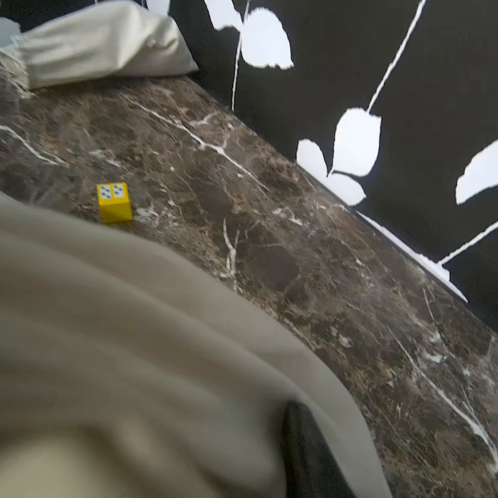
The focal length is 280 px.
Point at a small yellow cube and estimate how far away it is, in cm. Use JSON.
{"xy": [114, 202], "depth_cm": 29.4}
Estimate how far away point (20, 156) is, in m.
0.335
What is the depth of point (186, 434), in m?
0.094
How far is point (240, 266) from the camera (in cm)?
32.0
